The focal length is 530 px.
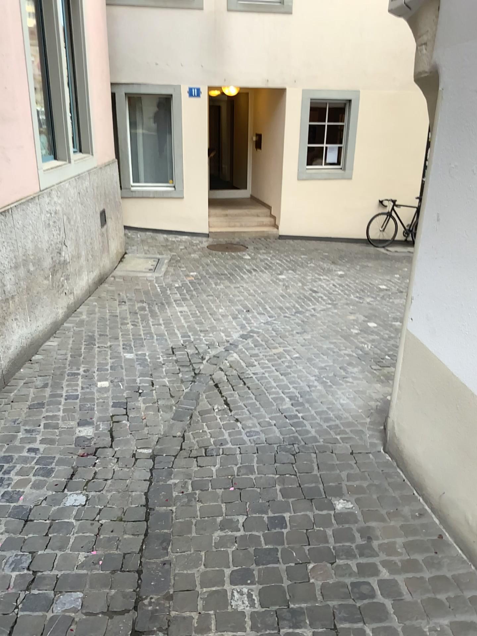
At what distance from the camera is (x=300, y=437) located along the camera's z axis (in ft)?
10.2

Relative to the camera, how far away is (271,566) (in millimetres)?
2113

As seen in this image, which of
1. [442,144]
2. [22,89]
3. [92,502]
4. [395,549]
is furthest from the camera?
[22,89]

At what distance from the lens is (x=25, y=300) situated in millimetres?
3965

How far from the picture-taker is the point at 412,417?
2646 millimetres

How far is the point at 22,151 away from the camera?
3.88 m

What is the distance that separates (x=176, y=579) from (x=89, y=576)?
33cm

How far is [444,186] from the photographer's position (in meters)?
2.35

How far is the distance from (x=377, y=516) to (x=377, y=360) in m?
2.21

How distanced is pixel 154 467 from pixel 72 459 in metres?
0.44

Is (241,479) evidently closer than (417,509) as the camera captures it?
No

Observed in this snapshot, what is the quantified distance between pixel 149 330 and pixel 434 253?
10.1 ft

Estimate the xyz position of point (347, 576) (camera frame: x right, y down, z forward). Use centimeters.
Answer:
(43, 102, 205)

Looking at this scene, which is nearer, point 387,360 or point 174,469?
point 174,469

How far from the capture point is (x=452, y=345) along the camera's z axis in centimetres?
227

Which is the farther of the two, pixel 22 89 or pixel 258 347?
pixel 258 347

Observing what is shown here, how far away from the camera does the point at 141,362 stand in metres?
4.23

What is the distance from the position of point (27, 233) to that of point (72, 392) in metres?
1.29

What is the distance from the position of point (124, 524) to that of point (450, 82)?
7.86 feet

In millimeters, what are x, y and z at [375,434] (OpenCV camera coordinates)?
(817, 734, 3156)

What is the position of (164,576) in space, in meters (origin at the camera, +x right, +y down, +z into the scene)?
(-0.29, 1.03, 2.07)

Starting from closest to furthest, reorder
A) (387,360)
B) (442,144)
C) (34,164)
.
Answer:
(442,144) < (34,164) < (387,360)

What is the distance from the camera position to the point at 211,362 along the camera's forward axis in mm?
4281
